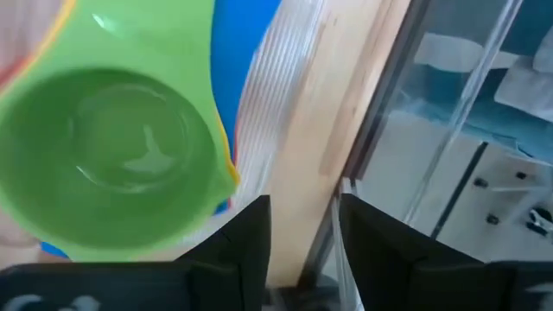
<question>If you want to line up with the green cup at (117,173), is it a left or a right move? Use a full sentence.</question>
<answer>For alignment with the green cup at (117,173), the direction of travel is left.</answer>
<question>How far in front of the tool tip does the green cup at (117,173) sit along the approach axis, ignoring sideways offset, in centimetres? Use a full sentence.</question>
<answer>The fingertips would come level with the green cup at (117,173) after a forward move of 1.7 cm.</answer>
